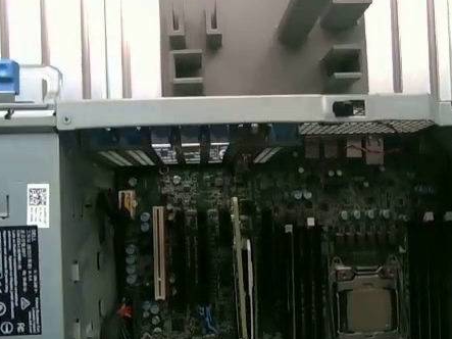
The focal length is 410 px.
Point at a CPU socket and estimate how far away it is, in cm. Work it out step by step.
Pixel: (368, 313)
Opposite edges: (332, 310), (404, 308)
Apparent span = sqrt((404 - 332)^2 + (310 - 308)^2) = 72 px
Real span ≈ 7.2 cm
Depth = focal length * real span / apparent span = 410 * 7.2 / 72 = 41.0 cm
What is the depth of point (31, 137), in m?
0.236
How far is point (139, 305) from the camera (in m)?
0.375
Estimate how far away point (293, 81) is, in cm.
40.6
